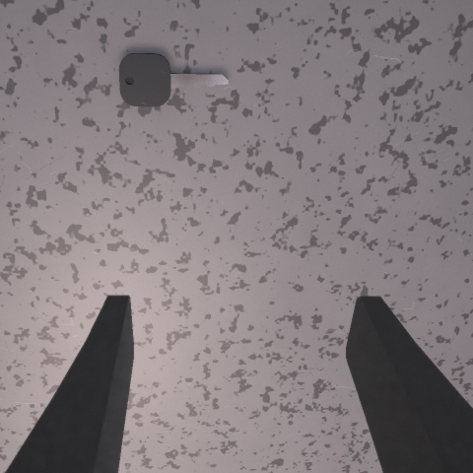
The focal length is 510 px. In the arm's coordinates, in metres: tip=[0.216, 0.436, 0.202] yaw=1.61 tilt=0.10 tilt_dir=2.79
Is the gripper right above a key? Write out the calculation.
Key: pixel (157, 80)
Spot straight below the gripper: (202, 125)
Gap right in the picture: about -0.022 m
Gap up in the picture: about 0.023 m
Picture right, in the arm's axes = (cos(yaw), sin(yaw)) = (cos(1.61), sin(1.61)) = (-0.039, 0.999)
Picture up, in the arm's axes = (-sin(yaw), cos(yaw)) = (-0.999, -0.039)
Move = gap right * picture right + gap up * picture up = -0.022 * (-0.039, 0.999) + 0.023 * (-0.999, -0.039) = (-0.022, -0.023) m
Target = tip + move = (0.216, 0.436) + (-0.022, -0.023) = (0.194, 0.413) m
Distance to move = sqrt((-0.022)^2 + (-0.023)^2) = 0.032 m
Lined up (within 0.02 m)? 0.032 >= 0.02, so no
